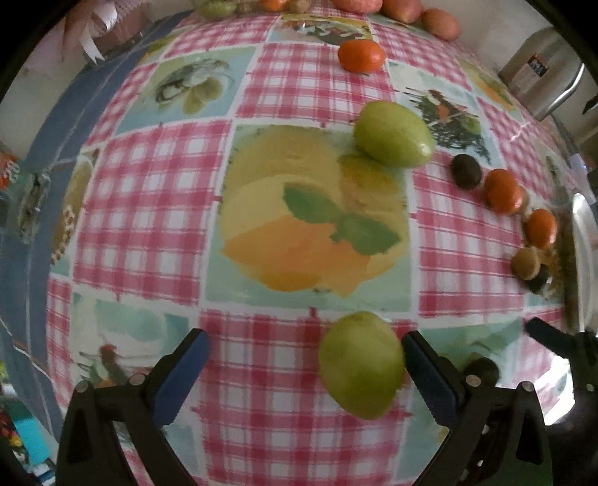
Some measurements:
The photo places the spot at pixel (236, 140) at a depth of 125 mm.
The camera sees the spot at pixel (106, 260) at a depth of 109 mm.
The spot at pixel (239, 204) is at a depth of 119 mm.
The straight-line distance between the spot at pixel (369, 260) and the spot at pixel (391, 279) is 16 mm.
